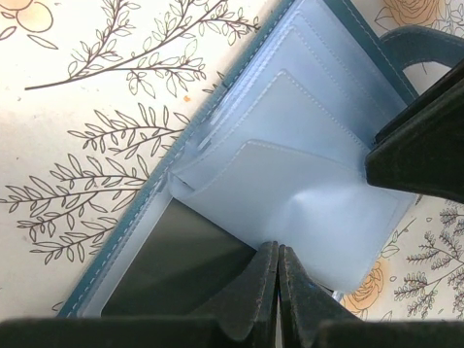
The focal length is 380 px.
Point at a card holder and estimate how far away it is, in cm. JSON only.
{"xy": [285, 194], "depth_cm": 14.2}
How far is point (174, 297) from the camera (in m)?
0.14
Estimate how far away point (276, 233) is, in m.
0.15
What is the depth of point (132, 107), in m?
0.12
